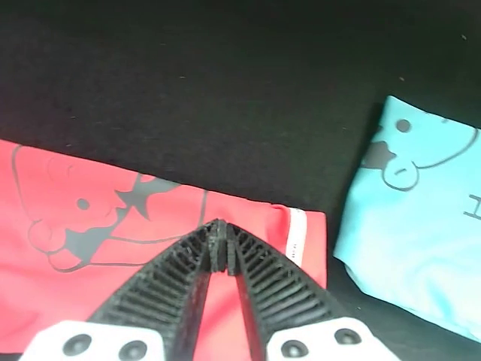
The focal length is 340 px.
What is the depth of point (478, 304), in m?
0.242
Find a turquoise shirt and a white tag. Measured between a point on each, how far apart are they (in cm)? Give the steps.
Turquoise shirt: pixel (413, 241), depth ≈ 24.8 cm
White tag: pixel (297, 237), depth ≈ 24.9 cm
Gap in the image plane ≈ 8.4 cm
Depth gap = 24.9 - 24.8 = 0.1 cm
Distance = √(gap in the image plane² + depth gap²) = √(8.4² + 0.1²) = 8.4 cm
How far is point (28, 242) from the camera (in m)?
0.233
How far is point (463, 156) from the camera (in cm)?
26.1
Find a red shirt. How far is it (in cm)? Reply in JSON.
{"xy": [113, 279], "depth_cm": 23.4}
